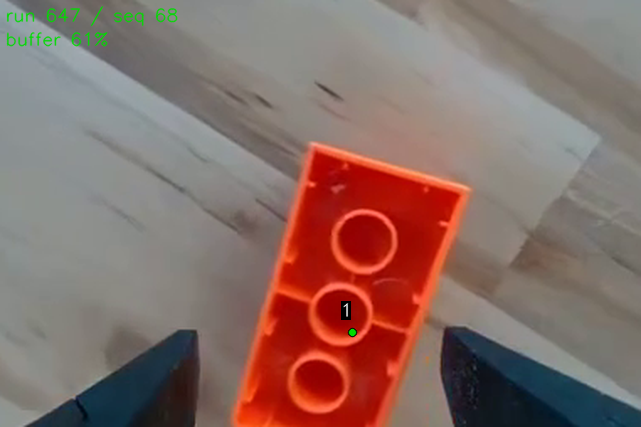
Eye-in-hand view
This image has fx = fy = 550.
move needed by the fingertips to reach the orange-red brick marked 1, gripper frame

0.2 inches right / 0.1 inches up / 0.1 inches forward

